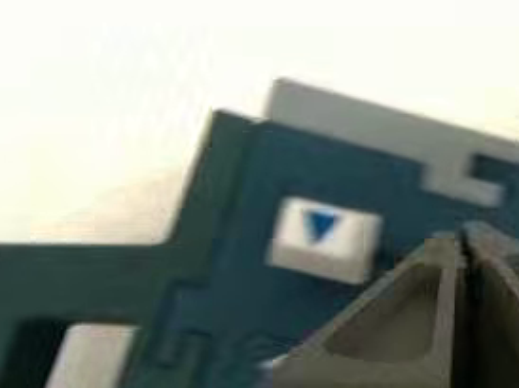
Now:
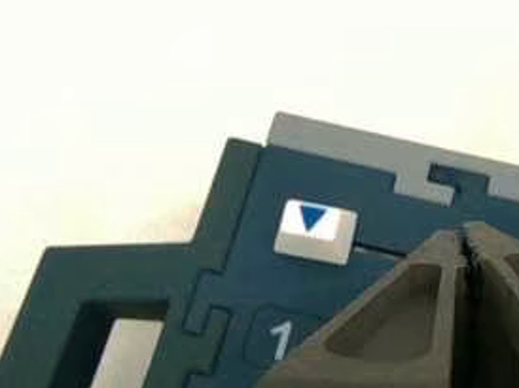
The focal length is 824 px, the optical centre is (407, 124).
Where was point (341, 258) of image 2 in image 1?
[357, 276]
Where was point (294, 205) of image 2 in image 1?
[297, 208]
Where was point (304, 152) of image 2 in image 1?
[309, 132]
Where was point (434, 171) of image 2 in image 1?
[477, 163]
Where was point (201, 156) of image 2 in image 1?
[187, 111]
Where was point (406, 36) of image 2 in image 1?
out of view
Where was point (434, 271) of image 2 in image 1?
on the gripper
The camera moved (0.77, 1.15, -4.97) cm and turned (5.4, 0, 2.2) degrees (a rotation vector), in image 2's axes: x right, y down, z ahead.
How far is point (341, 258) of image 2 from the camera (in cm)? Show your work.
Same point in image 1: (357, 276)
Lens distortion: small
Corrected for the turn = (357, 276) rotated by (-5.4, 0, -2.2) degrees = (363, 360)
Shift in y = 360 - 258 = 102 px
Pixels from centre = 360 - 124 = 236 px
Depth = (focal length × move down - pixels from centre × move ahead) / shift = (824 × 1.15 - 236 × (-4.97)) / 102 = (947.6 - (-1172.92)) / 102 = 2120.52 / 102 = 20.8 cm
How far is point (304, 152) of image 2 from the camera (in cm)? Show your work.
Same point in image 1: (309, 132)
Lens distortion: small
Corrected for the turn = (309, 132) rotated by (-5.4, 0, -2.2) degrees = (310, 214)
Shift in y = 214 - 152 = 62 px
Pixels from centre = 214 - 124 = 90 px
Depth = (focal length × move down - pixels from centre × move ahead) / shift = (824 × 1.15 - 90 × (-4.97)) / 62 = (947.6 - (-447.3)) / 62 = 1394.9 / 62 = 22.5 cm
